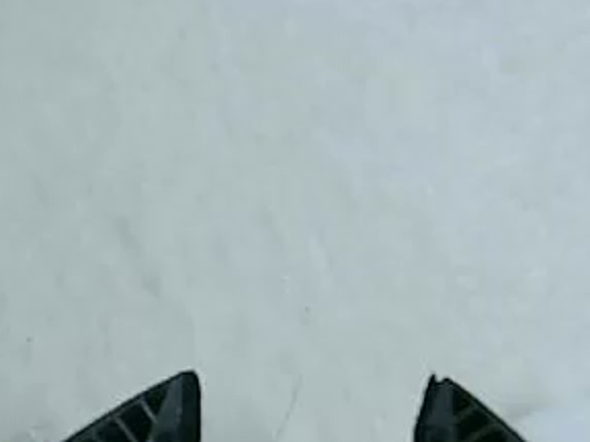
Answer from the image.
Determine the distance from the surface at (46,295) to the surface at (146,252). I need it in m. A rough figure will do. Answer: About 0.03 meters.
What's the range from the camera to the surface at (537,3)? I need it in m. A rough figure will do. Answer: Its depth is about 0.25 meters.
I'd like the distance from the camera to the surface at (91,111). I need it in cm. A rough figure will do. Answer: About 25 centimeters.
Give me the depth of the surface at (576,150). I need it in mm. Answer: It's about 228 millimeters away.
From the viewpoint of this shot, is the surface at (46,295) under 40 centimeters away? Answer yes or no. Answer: yes
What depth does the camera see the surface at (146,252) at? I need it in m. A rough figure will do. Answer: Depth: 0.22 meters.
